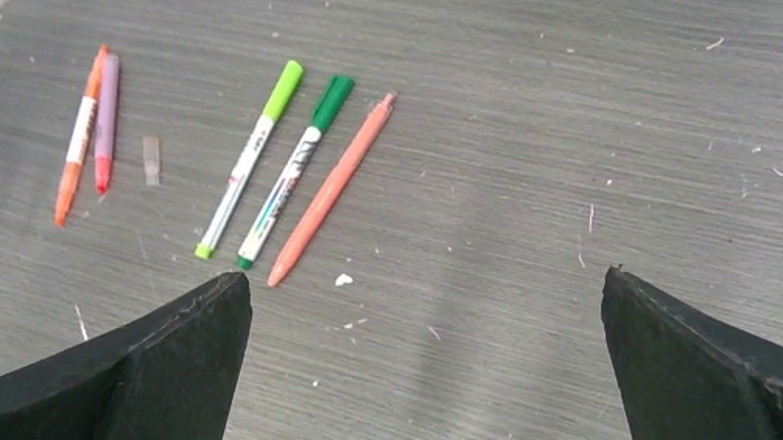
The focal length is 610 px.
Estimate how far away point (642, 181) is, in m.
0.361
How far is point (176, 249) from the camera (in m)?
0.398
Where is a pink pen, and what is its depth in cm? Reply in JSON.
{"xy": [111, 70], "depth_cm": 43.7}
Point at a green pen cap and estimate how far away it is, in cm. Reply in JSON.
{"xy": [338, 89], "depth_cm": 39.9}
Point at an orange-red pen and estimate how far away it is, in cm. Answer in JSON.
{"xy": [86, 112], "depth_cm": 42.9}
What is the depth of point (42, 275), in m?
0.409
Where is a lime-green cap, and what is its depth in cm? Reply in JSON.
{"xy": [290, 76], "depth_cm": 40.5}
